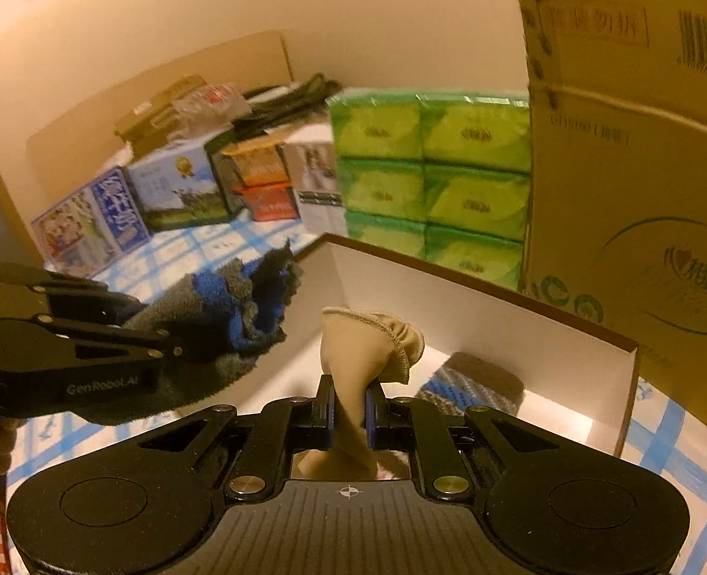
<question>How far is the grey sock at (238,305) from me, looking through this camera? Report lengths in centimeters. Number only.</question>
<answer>18.8</answer>
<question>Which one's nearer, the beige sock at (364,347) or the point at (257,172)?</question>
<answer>beige sock at (364,347)</answer>
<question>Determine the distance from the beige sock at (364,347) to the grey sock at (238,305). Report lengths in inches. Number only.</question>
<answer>3.4</answer>
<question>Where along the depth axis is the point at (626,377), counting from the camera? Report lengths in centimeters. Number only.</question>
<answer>19.6</answer>
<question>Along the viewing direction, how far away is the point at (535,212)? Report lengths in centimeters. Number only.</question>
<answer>33.2</answer>
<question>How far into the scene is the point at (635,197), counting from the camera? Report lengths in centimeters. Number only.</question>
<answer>21.7</answer>
